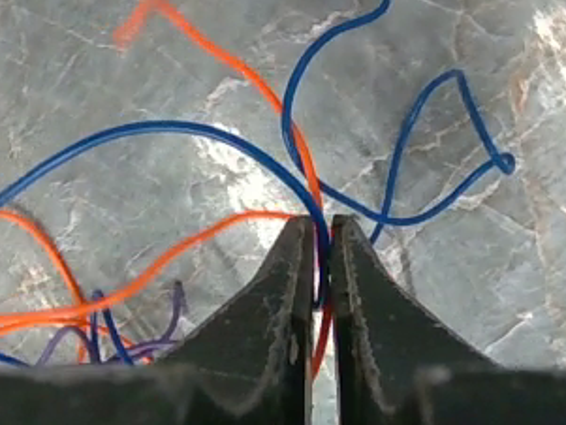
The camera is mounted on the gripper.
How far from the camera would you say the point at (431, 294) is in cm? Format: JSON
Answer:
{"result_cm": 19.8}
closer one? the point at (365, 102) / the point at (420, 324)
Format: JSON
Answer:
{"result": "point at (420, 324)"}
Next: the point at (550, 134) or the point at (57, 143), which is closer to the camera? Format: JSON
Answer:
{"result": "point at (550, 134)"}
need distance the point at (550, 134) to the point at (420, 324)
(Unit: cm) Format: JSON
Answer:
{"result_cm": 10.2}
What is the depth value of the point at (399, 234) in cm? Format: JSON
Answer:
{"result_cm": 19.4}
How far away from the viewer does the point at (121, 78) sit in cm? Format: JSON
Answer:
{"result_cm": 19.9}
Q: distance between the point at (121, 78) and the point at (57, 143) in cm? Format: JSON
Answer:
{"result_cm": 2.8}
